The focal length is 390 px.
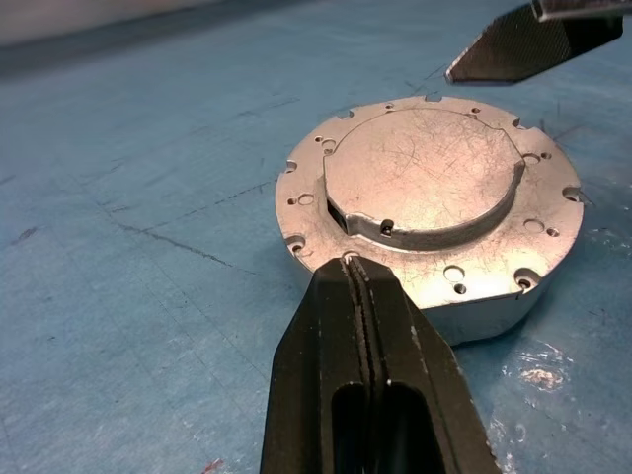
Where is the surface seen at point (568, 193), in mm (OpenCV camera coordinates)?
(79, -15, 122)

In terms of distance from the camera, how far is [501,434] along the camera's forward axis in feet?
0.347

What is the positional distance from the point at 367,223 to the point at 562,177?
0.065 m

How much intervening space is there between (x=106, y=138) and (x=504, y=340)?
261 mm

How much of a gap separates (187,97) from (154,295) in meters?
0.207

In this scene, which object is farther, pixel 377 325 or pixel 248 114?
pixel 248 114

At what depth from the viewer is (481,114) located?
0.144 meters

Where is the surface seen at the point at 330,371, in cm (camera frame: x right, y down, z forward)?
(0.2, 2.0, 6.0)

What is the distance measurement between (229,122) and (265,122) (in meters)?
0.025

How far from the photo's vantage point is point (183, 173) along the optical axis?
220mm

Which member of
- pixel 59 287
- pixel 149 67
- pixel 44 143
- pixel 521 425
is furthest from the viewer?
pixel 149 67

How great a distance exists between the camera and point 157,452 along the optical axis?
109 millimetres

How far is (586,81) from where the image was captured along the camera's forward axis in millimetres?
266

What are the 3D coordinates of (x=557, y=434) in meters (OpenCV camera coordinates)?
(0.065, 0.052, 0.104)

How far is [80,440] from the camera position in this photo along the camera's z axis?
0.113 metres

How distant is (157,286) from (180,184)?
0.075 m

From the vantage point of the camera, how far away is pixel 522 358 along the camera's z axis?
122 mm

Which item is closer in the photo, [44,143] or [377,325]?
[377,325]

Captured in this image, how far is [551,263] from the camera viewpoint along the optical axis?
0.346 feet

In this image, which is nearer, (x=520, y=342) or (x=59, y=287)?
(x=520, y=342)

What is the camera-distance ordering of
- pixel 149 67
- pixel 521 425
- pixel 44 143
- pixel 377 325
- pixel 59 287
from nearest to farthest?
pixel 377 325 → pixel 521 425 → pixel 59 287 → pixel 44 143 → pixel 149 67

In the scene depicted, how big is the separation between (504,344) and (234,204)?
132mm

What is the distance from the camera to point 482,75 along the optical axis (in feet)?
0.408
